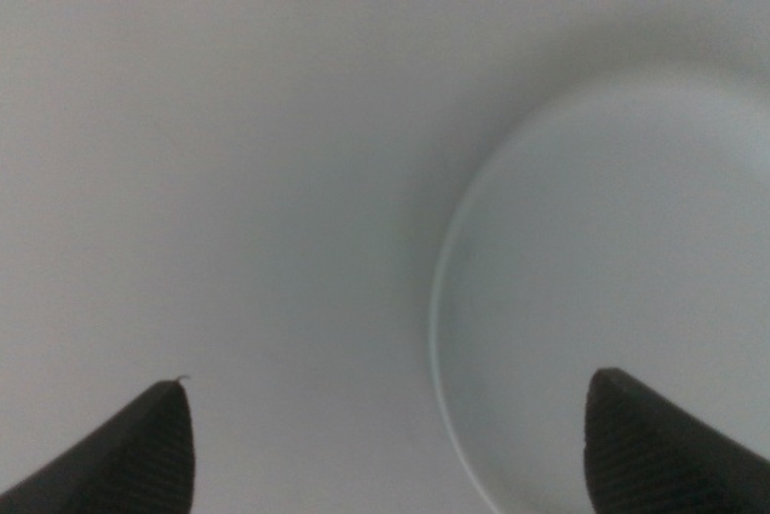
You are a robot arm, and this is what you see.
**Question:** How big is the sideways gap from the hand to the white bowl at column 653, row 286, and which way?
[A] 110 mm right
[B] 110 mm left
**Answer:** [A]

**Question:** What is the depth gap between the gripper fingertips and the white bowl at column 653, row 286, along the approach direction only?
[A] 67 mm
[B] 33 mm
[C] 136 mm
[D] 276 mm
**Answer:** [C]

